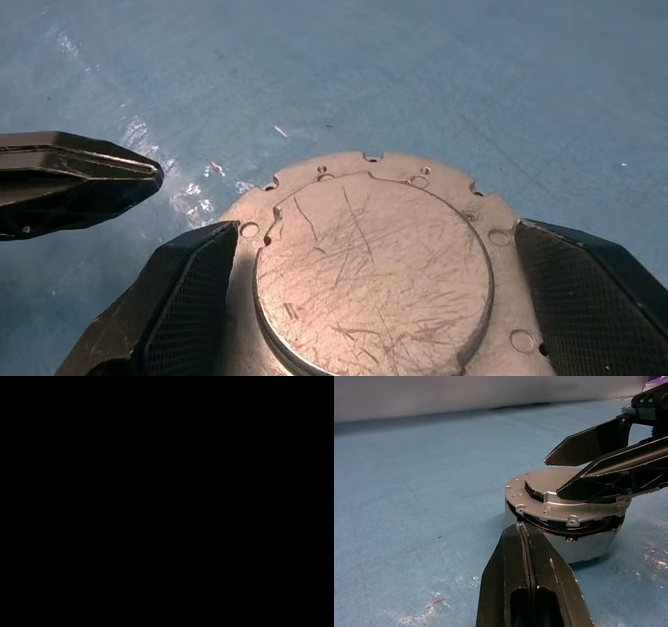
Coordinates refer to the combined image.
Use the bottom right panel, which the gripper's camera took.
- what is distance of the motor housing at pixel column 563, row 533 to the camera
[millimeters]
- Approximately 127mm
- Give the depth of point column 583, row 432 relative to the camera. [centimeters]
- Approximately 16.9cm
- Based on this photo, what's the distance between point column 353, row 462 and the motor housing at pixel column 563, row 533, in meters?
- Approximately 0.309m
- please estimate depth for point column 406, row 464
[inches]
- Approximately 11.5in
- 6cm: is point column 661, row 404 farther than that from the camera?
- Yes
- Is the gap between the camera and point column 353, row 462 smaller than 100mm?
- No
